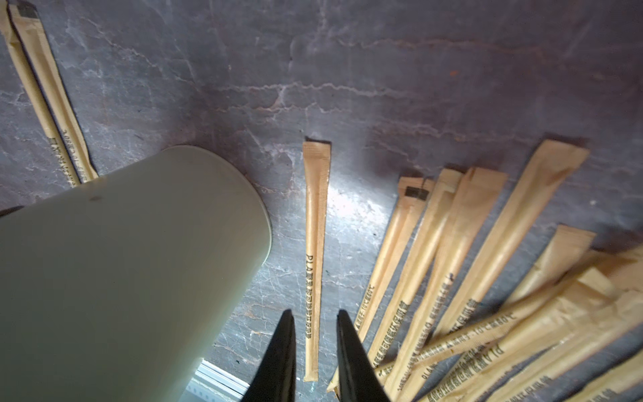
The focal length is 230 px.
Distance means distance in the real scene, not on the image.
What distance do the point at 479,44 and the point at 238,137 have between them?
0.12 meters

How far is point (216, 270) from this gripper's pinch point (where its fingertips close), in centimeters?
5.6

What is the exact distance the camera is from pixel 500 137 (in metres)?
0.10

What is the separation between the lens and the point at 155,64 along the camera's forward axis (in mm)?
128

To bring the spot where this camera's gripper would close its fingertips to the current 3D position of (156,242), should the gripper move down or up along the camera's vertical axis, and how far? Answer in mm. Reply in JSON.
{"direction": "up", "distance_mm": 33}

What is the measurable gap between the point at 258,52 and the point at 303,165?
57mm

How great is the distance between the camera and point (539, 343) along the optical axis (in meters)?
0.12

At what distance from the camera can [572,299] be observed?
104 mm

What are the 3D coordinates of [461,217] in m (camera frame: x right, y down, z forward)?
(0.070, 0.009, 0.109)

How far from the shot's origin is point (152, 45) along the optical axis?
124 millimetres

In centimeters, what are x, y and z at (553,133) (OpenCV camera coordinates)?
(9.5, -2.4, 9.1)

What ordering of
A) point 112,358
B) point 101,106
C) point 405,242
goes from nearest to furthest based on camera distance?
point 112,358 → point 405,242 → point 101,106

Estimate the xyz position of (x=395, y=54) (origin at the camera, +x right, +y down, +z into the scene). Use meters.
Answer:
(0.032, -0.056, 0.094)

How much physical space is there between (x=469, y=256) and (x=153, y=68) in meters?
0.20

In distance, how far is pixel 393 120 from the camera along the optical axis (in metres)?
0.11

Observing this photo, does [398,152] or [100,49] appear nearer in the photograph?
[398,152]

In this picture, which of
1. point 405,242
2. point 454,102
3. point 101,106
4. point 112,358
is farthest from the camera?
point 101,106

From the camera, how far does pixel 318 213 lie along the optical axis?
0.14 meters

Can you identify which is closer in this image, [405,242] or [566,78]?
[566,78]

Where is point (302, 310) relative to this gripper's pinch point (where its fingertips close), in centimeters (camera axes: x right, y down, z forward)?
(-1.4, 3.9, 9.6)

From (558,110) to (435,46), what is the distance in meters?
0.05

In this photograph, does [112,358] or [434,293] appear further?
[434,293]

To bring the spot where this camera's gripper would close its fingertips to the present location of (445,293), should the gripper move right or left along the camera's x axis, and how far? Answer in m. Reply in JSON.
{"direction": "right", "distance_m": 0.071}

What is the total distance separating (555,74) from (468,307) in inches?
4.60

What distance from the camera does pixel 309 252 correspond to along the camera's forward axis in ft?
0.51

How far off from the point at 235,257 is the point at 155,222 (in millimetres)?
42

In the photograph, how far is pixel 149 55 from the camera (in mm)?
127
